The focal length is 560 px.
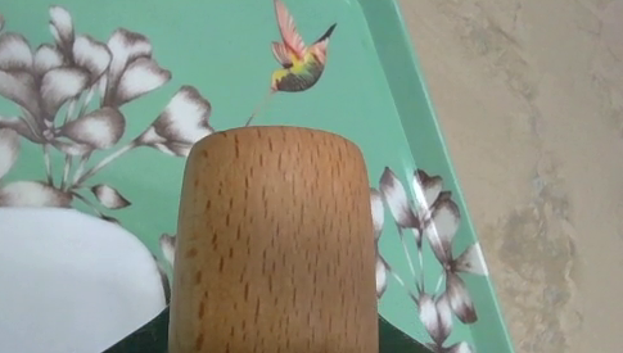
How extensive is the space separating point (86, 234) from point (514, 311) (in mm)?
261

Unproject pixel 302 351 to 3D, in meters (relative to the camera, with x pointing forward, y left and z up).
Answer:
(0.083, 0.002, -0.026)

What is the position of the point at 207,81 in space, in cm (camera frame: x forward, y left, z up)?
(24.9, 4.7, 4.2)

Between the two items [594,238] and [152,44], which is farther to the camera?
[594,238]

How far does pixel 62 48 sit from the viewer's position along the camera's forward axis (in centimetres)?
21.4

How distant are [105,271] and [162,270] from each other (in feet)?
0.077

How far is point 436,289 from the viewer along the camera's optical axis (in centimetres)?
30.8

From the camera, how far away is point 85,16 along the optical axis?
22.2 cm

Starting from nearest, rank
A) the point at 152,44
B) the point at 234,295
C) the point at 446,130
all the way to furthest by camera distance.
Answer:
the point at 234,295, the point at 152,44, the point at 446,130

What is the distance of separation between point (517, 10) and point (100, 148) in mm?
319

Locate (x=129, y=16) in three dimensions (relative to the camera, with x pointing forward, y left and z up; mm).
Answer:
(233, 77, 68)

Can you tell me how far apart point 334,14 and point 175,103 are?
0.109 m

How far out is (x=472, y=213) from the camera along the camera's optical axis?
34.1 cm

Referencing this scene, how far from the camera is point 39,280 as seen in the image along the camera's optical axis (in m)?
0.190

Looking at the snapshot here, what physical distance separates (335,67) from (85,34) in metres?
0.127

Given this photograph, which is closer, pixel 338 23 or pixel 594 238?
pixel 338 23

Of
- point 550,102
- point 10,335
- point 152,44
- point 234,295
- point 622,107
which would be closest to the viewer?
point 234,295

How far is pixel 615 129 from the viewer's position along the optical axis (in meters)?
0.462

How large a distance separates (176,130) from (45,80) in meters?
0.055

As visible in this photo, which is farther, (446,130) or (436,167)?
(446,130)

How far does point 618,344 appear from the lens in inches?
16.08

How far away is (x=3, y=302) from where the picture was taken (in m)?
0.182

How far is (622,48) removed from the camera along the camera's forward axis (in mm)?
493
